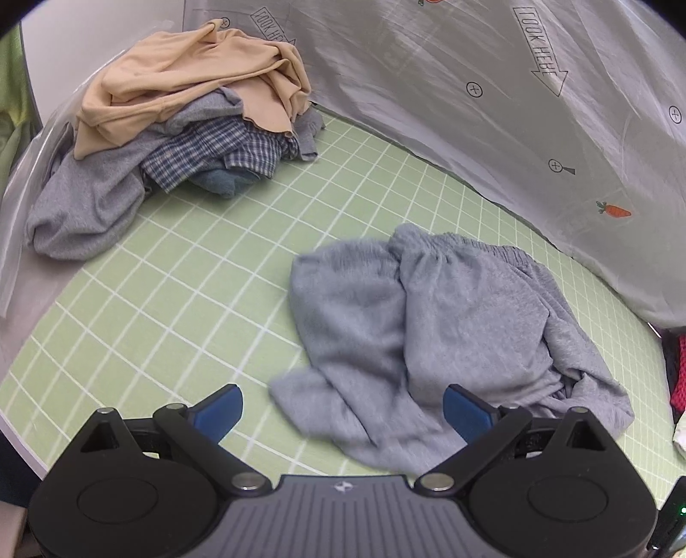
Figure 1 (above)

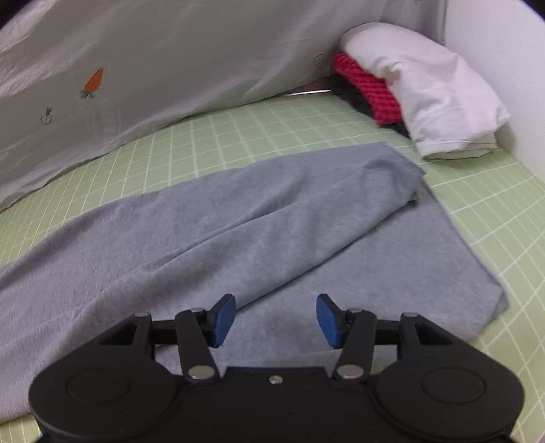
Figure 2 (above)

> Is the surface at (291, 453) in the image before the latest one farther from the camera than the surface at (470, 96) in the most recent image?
no
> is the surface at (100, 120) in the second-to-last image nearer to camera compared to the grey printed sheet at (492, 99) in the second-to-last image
yes
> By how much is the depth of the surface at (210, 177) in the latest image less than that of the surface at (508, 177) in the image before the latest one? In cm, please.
21.0 centimetres
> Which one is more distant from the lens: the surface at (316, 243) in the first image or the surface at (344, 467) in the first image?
the surface at (316, 243) in the first image
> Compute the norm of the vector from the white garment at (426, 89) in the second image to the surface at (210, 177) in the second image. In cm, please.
approx. 33.1 centimetres
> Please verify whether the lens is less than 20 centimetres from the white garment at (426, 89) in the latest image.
no
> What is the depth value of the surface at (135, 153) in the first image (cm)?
approx. 26.3 centimetres
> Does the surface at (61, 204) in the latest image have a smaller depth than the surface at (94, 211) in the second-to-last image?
no
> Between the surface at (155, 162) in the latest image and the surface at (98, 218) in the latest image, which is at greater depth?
the surface at (155, 162) in the latest image
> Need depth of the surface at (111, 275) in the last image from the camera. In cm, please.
approx. 20.4 centimetres
